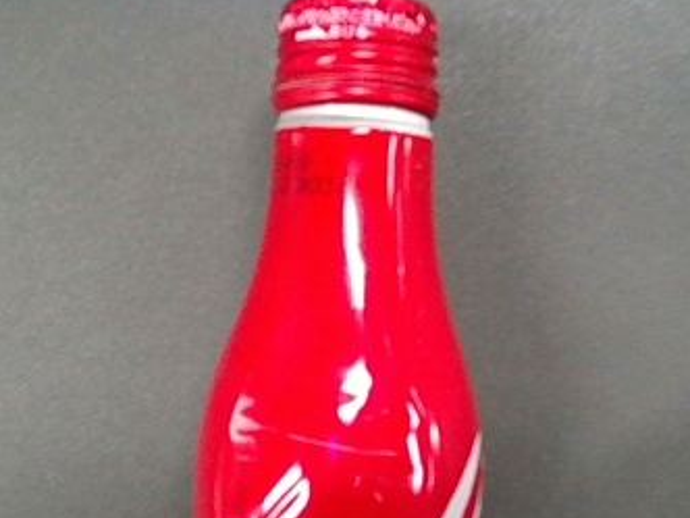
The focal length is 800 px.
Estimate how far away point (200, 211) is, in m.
0.165
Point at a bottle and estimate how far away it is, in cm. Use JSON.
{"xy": [337, 498], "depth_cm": 11.5}
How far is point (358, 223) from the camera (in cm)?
11.9
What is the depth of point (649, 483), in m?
0.170
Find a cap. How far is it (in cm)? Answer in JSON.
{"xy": [356, 42], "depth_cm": 11.9}
